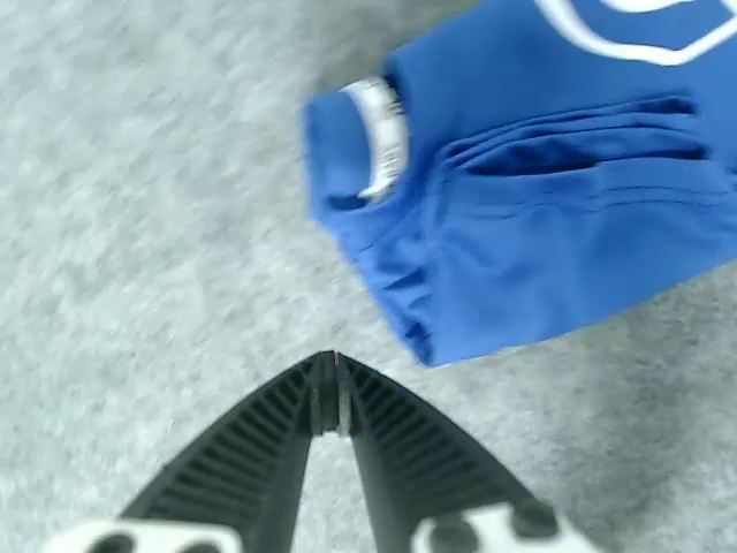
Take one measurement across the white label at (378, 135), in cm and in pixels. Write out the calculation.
Actual size ≈ 4.1 cm
Edges: (369, 79), (387, 191)
Size in the image = √((387 − 369)² + (191 − 79)²) = 113 px
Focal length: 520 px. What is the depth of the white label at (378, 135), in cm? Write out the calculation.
Distance from the camera = focal length × actual size / size in the image = 520 × 4.1 / 113 = 18.9 cm
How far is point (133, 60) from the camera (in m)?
0.203
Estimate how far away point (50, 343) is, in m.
0.237
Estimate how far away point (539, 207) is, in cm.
18.5
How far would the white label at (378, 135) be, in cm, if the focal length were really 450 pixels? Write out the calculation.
Distance from the camera = focal length × actual size / size in the image = 450 × 4.1 / 113 = 16.3 cm
